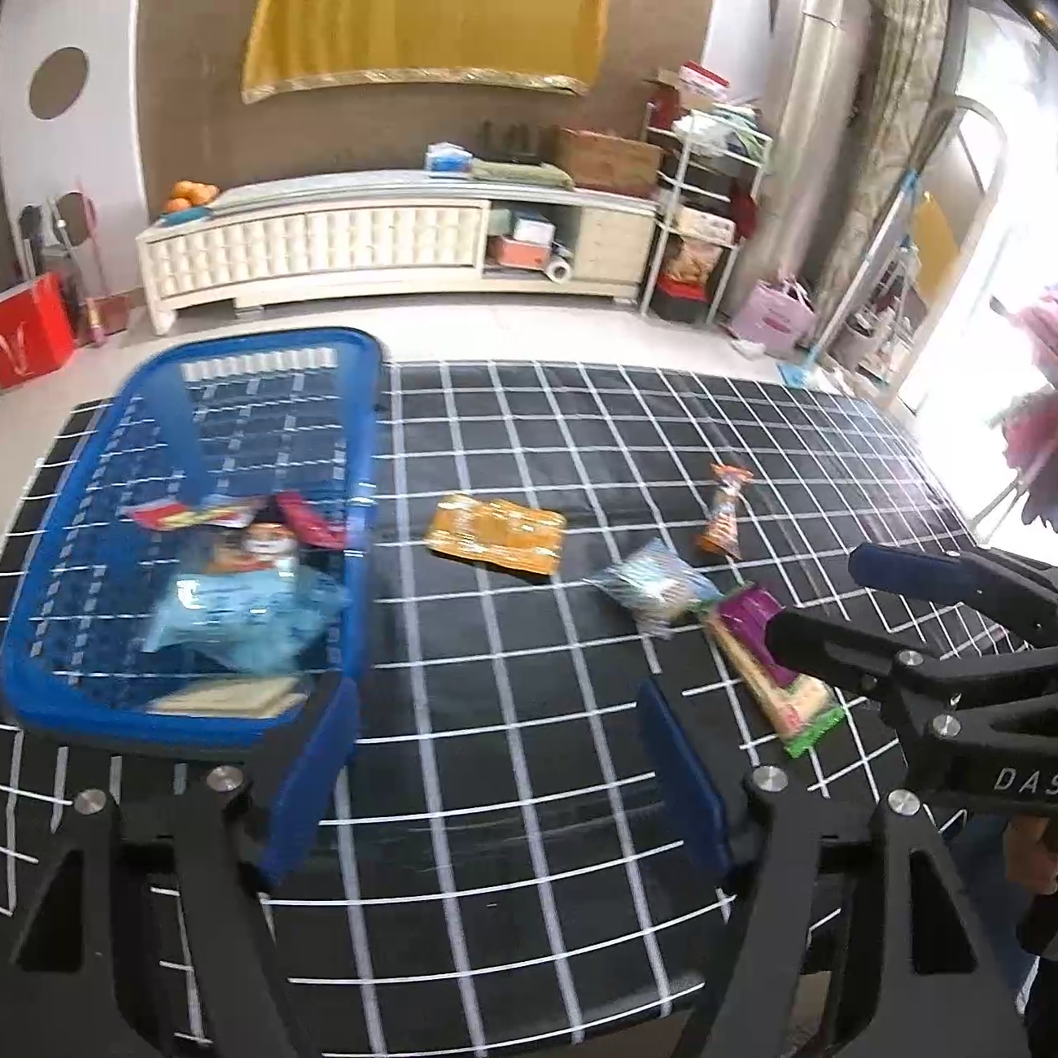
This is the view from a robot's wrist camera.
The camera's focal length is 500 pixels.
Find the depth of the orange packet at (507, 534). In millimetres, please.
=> 353 millimetres
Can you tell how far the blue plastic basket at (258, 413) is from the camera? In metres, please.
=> 0.325 metres
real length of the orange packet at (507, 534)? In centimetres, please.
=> 9.3 centimetres
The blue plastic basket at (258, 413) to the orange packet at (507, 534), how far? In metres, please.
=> 0.203 metres
